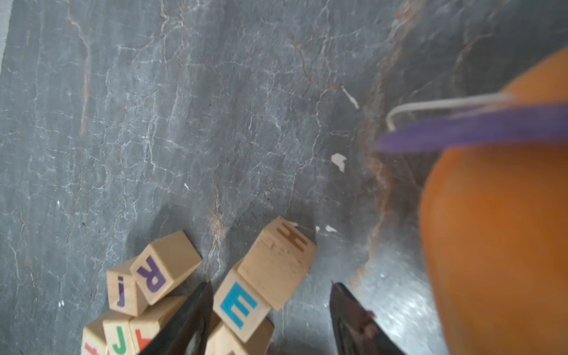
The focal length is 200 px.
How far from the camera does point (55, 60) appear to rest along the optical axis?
20.0 cm

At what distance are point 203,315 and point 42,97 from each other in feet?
0.952

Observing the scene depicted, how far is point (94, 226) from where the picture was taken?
0.645 feet

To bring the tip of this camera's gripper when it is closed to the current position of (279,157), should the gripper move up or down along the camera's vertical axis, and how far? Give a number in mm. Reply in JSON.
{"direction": "up", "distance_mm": 63}

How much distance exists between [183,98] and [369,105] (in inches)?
5.11

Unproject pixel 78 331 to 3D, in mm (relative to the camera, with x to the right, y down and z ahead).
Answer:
(-215, 158, 219)

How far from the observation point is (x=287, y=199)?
5.08 inches

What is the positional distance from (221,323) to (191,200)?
0.081 metres

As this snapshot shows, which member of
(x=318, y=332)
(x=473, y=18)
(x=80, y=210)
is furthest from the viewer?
(x=80, y=210)

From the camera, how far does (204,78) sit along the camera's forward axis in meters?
0.144

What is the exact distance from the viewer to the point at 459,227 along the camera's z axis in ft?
0.163

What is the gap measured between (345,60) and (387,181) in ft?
0.222

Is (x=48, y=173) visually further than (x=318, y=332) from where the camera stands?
Yes

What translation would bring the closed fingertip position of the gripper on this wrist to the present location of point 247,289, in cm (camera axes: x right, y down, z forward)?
(-1.5, 0.6, 1.4)

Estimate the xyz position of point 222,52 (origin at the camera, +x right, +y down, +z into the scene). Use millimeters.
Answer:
(-36, -81, 138)

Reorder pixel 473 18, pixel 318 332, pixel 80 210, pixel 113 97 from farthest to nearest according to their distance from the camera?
pixel 80 210
pixel 113 97
pixel 318 332
pixel 473 18

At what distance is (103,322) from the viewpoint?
0.154 meters

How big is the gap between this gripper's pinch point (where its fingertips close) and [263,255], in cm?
1.7

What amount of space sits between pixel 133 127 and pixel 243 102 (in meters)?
0.106

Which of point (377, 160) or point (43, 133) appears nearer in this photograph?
point (377, 160)

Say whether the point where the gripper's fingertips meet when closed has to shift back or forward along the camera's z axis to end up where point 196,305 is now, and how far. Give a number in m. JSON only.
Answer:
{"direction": "back", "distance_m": 0.021}

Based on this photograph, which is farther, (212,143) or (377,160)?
(212,143)

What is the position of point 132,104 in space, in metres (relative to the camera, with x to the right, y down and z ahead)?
(-0.119, -0.058, 0.169)

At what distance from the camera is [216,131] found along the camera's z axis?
0.471ft

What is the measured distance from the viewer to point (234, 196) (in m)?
0.142

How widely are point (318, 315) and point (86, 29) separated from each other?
0.969 ft

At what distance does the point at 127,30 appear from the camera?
166 mm
